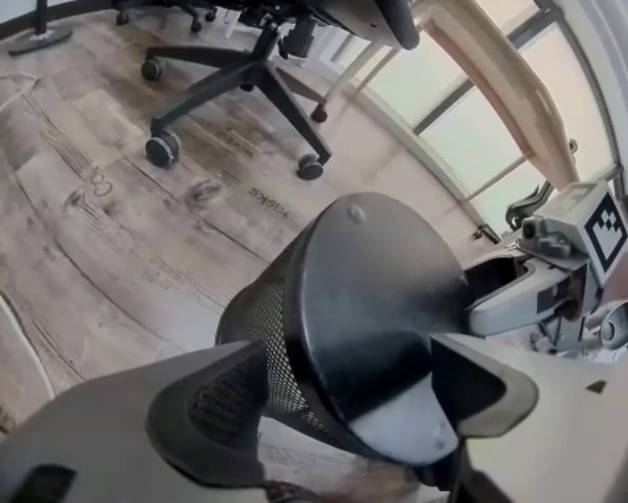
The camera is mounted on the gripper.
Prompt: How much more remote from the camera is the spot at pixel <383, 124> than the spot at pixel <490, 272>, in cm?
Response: about 107.7 centimeters

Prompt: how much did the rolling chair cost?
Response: i can't tell what the chair cost from a photo.

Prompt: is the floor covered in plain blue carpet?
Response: no, the floor has a brownish-grey wood look with some lettering on it.

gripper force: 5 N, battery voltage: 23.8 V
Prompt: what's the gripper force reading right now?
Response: the gripper force is reading 5 N.

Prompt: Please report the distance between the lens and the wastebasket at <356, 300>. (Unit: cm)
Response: about 10.3 centimeters

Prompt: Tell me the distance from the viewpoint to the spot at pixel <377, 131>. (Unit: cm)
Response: about 110.7 centimeters

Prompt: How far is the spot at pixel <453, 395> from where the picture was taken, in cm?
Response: about 7.4 centimeters

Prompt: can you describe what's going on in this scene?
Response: a gripper is around a black mesh container lying on its side, with its solid round base facing the camera. behind it there's a wheeled chair base on a wood-look floor, with big window panes at the upper right. another robotic-looking device with a black and white square marker is on the right.

